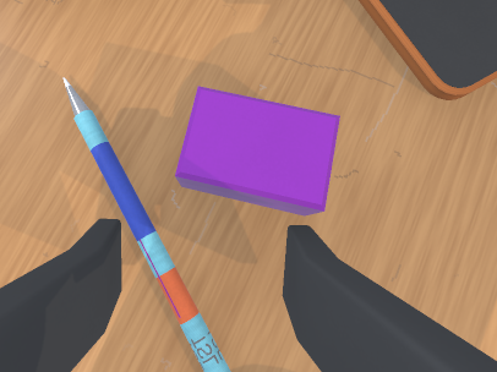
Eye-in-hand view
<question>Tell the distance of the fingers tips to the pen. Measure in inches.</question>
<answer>0.6</answer>
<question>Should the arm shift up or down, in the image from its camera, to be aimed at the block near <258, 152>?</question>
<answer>up</answer>
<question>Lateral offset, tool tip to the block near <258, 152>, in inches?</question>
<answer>right by 0.6</answer>
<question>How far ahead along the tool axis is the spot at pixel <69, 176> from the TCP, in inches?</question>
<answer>1.0</answer>
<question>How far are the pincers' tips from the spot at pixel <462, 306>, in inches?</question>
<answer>3.3</answer>
